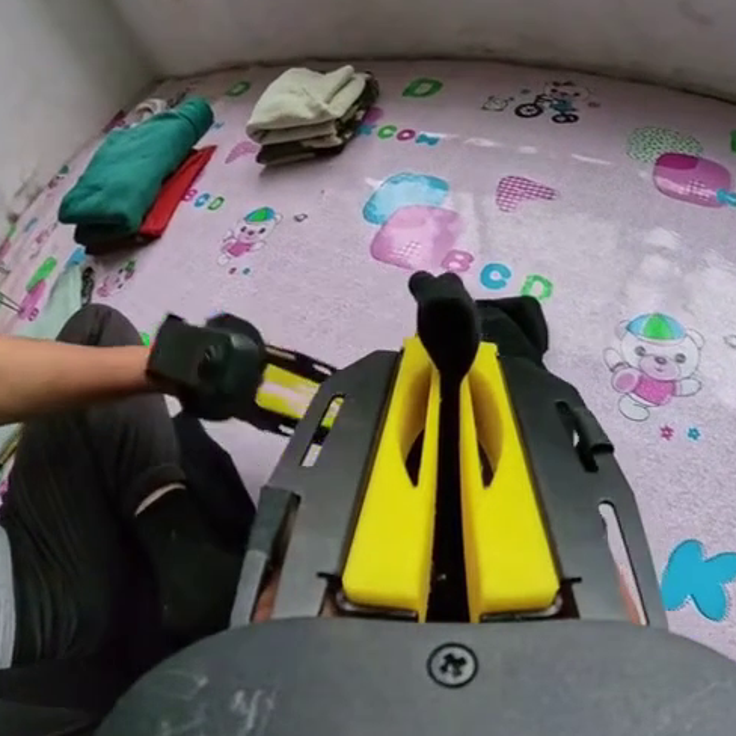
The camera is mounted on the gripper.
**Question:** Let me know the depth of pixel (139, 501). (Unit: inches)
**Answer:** Its depth is about 19.7in.

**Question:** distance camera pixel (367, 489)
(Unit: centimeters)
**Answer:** It's about 7.6cm away.

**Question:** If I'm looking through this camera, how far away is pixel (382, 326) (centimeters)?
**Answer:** I'd estimate 59.7cm.

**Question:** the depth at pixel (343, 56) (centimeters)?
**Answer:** The depth is 108.8cm.

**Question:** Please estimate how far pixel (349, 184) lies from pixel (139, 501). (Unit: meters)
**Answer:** Roughly 0.638m.

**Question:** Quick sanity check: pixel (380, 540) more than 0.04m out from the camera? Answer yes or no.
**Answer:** yes

